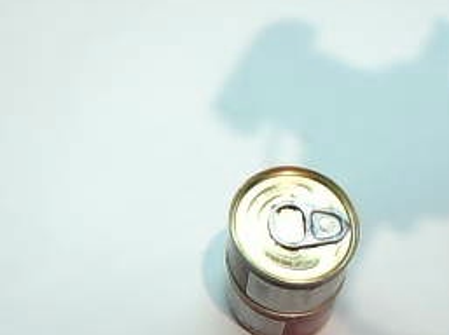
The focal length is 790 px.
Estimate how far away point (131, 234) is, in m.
0.412
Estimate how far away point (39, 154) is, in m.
0.445
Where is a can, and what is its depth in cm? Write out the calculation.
Location: (292, 220)
Edges: (228, 234), (344, 273)
Size in the image = √((344 - 228)² + (273 - 234)²) = 122 px
True size ≈ 4.9 cm
Distance from the camera = focal length × true size / size in the image = 790 × 4.9 / 122 = 31.7 cm
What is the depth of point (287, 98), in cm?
46.0
